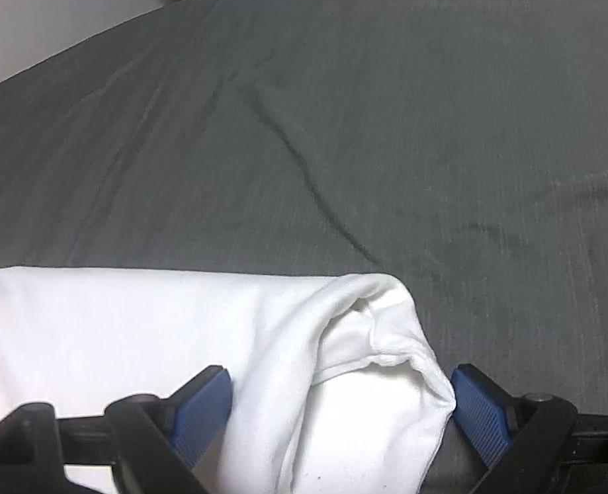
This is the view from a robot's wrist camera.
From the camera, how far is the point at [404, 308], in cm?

Estimated at 16.6 cm.

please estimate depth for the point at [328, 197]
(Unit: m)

About 0.225 m from the camera.

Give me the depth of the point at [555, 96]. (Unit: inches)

The camera is 8.5 in from the point at [555, 96].

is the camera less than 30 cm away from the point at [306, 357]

yes

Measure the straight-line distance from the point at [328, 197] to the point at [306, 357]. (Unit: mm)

Around 94 mm, point to point.

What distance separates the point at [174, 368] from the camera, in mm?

Somewhere near 178 mm.

